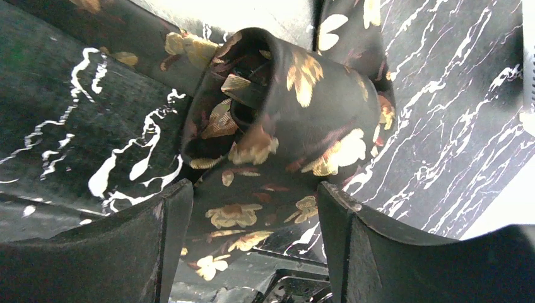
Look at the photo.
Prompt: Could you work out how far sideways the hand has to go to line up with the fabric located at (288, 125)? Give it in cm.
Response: 1.6 centimeters to the right

